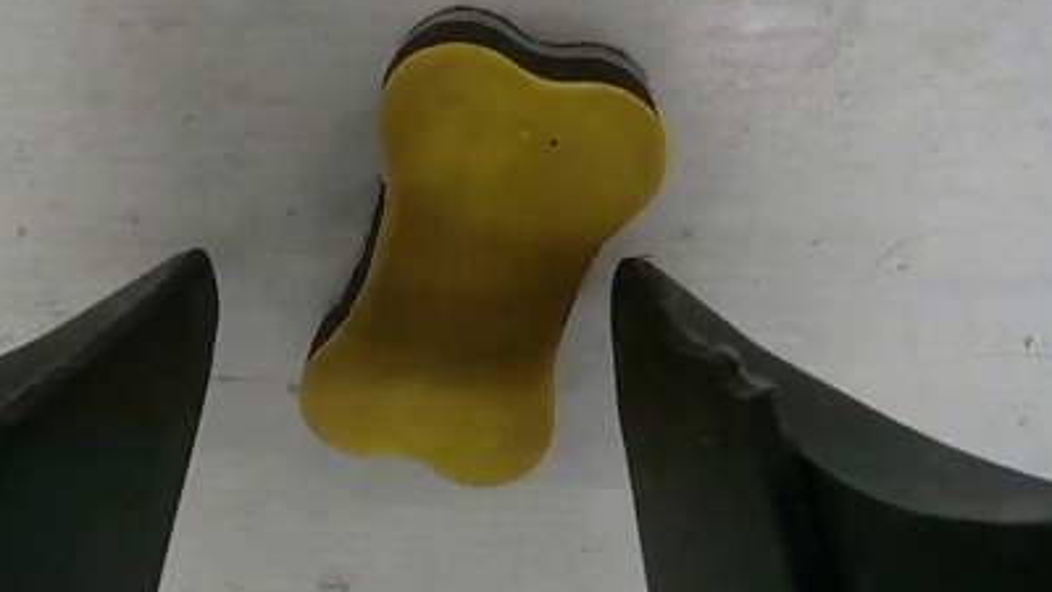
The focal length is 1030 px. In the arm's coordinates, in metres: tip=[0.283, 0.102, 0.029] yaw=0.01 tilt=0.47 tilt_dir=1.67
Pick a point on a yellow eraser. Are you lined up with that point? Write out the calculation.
Yellow eraser: pixel (522, 140)
Going straight down, the gripper lands at: (412, 281)
Gap right in the picture ≈ 0.015 m
Gap up in the picture ≈ 0.024 m
Picture right, in the arm's axes = (cos(yaw), sin(yaw)) = (cos(0.01), sin(0.01)) = (1.000, 0.010)
Picture up, in the arm's axes = (-sin(yaw), cos(yaw)) = (-0.010, 1.000)
Move = gap right · picture right + gap up · picture up = 0.015 · (1.000, 0.010) + 0.024 · (-0.010, 1.000) = (0.015, 0.024) m
Goal = tip + move = (0.283, 0.102) + (0.015, 0.024) = (0.298, 0.126) m
Length of the move = √(0.015² + 0.024²) = 0.028 m
Lined up (within 0.02 m)? 0.028 ≥ 0.02, so no
